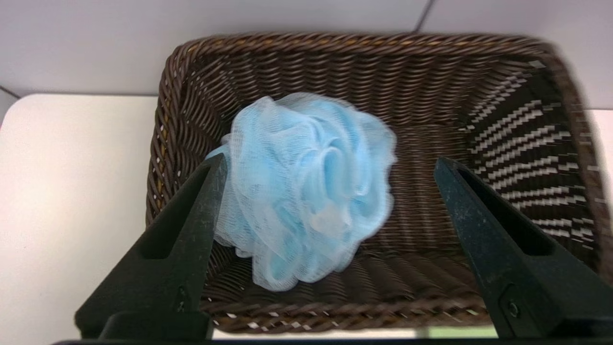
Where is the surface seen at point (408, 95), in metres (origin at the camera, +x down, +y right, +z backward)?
(-0.072, 0.093, -0.279)

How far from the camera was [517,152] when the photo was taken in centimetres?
25.5

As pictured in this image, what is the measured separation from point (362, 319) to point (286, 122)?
0.126 meters

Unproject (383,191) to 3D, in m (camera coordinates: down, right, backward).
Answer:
(0.011, 0.051, -0.204)

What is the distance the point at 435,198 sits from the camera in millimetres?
296

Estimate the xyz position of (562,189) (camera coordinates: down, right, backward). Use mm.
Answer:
(11, 184, -219)

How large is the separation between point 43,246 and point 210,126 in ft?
0.664

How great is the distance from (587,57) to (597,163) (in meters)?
0.121

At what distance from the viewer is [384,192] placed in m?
0.203

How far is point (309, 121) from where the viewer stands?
0.616ft

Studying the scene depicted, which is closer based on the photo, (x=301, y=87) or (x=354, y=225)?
(x=354, y=225)

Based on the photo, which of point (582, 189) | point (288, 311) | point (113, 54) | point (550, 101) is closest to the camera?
point (288, 311)

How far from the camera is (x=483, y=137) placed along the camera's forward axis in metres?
0.290

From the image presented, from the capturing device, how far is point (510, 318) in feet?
0.252

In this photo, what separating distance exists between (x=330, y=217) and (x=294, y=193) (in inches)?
0.99

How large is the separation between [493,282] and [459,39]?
208mm

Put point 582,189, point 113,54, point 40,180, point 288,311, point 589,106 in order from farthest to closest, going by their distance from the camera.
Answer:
point 589,106 > point 40,180 > point 113,54 > point 582,189 > point 288,311

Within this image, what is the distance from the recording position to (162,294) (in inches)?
2.53

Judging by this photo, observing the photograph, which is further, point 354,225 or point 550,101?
point 550,101

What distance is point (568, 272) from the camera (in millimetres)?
69

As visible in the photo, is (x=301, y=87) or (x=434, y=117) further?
(x=434, y=117)

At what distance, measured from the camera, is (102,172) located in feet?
1.018

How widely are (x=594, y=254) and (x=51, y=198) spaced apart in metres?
0.450
